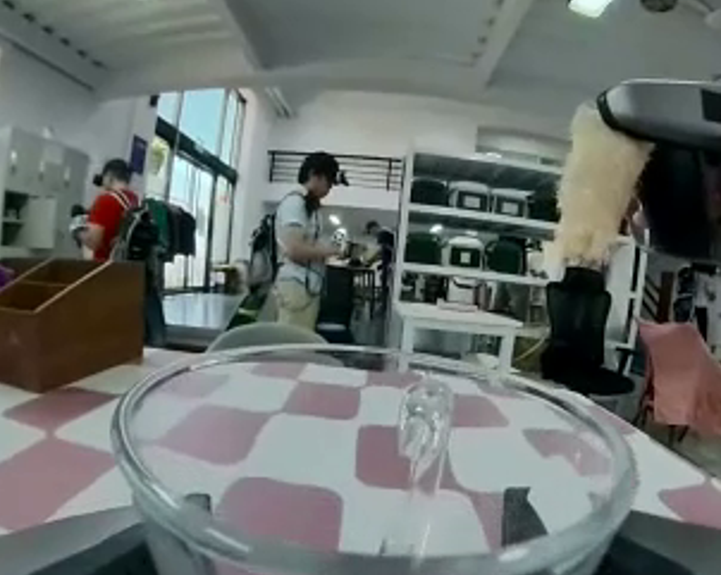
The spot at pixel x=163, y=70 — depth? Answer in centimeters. 312.8
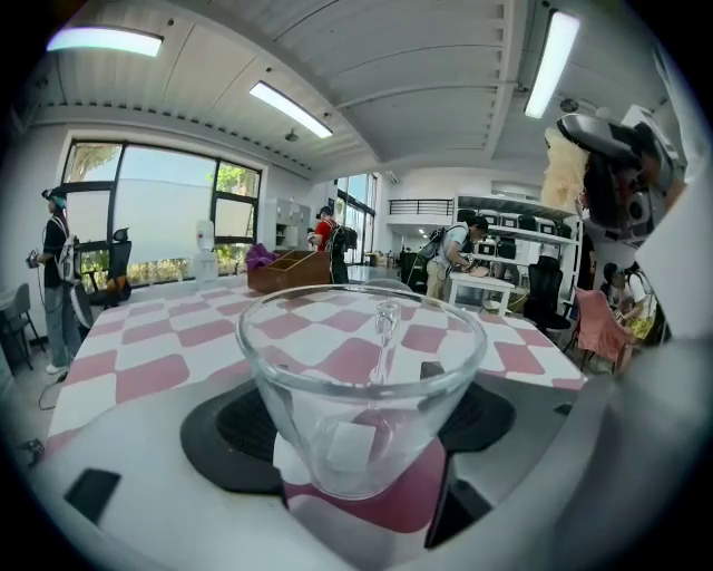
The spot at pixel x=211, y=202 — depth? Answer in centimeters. 222.7
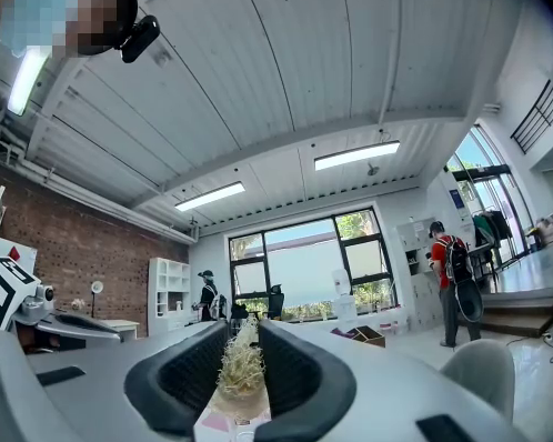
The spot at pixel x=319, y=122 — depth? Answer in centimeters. 202.2
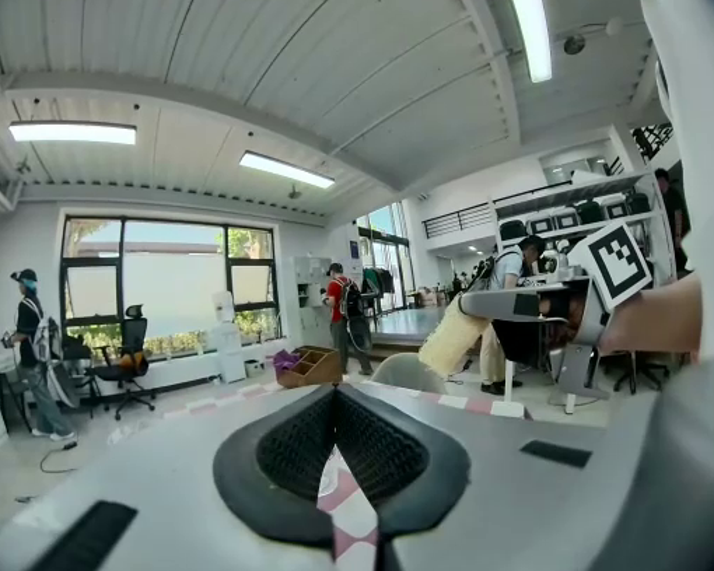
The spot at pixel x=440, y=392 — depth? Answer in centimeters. 81.3
